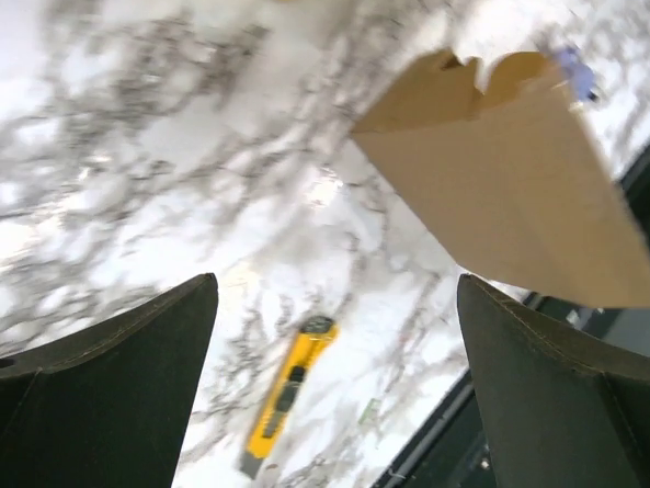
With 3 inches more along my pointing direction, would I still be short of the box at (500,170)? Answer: Yep.
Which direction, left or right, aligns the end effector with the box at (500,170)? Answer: right
